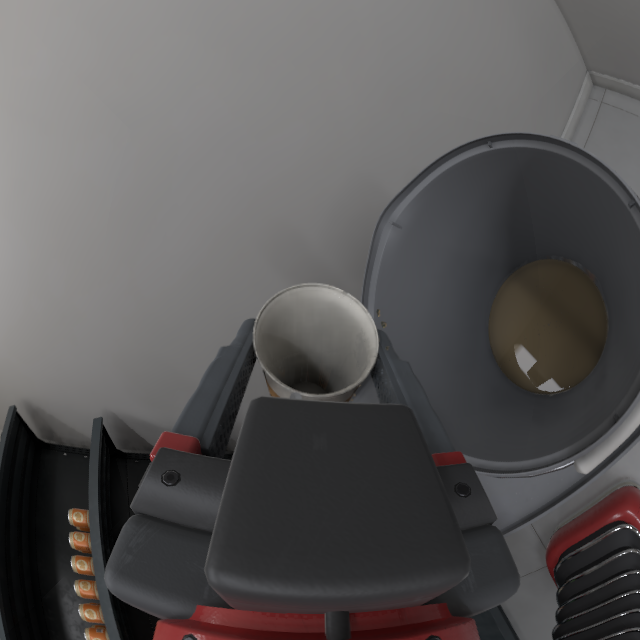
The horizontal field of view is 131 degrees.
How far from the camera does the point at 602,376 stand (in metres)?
0.176

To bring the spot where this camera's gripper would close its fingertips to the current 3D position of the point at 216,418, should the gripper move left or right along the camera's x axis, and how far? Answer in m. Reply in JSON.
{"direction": "left", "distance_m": 0.030}

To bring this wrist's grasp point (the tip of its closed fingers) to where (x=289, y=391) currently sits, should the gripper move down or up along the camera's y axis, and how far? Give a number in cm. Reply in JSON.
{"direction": "down", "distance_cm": 2.1}

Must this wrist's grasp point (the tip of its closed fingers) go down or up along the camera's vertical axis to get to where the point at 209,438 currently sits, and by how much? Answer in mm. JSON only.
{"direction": "down", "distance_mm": 26}

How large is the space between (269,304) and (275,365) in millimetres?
48

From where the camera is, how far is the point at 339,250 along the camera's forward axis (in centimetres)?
79.3

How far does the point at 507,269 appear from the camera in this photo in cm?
36.7

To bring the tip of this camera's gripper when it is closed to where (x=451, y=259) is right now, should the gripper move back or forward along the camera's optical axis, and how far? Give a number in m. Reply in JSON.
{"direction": "forward", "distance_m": 0.162}

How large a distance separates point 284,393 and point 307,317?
0.065 meters

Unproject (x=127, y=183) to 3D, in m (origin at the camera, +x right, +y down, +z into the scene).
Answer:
(-0.421, -0.299, 0.461)

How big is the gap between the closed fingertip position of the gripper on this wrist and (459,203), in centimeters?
23.3

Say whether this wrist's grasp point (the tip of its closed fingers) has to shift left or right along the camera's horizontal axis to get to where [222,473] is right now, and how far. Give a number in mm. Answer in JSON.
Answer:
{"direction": "left", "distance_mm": 18}

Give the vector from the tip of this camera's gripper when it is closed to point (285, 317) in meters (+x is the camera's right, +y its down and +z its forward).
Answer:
(-0.018, -0.012, 0.003)

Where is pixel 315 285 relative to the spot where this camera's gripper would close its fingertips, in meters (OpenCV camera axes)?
(0.001, -0.031, 0.000)

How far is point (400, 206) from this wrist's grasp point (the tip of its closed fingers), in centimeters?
19.3

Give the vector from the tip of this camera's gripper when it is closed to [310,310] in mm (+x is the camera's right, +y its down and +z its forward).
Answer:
(-3, -16, 10)

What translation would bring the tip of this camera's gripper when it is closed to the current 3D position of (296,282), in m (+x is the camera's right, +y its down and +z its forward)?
(-0.065, -0.120, 0.644)

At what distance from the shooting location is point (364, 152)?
61.8cm

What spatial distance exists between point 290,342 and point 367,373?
76 millimetres

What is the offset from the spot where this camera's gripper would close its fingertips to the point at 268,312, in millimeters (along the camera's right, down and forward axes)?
(-25, -14, -15)
